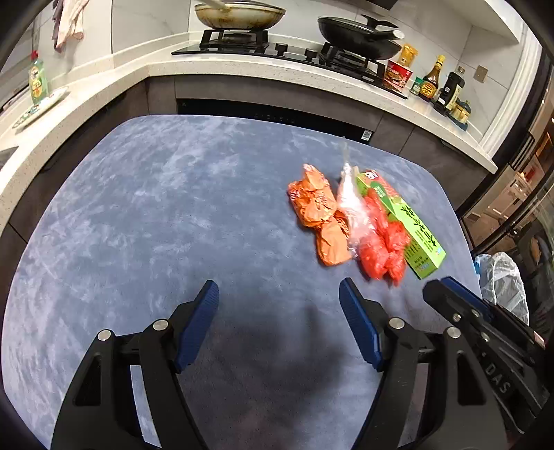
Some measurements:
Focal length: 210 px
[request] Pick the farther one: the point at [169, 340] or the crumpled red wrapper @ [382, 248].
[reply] The crumpled red wrapper @ [382, 248].
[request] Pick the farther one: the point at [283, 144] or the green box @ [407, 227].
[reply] The point at [283, 144].
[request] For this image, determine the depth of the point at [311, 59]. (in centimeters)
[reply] 50.0cm.
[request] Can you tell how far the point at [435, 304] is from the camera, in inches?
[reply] 4.4in.
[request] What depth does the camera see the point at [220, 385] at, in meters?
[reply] 0.121m.
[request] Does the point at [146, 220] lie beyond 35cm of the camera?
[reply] No.
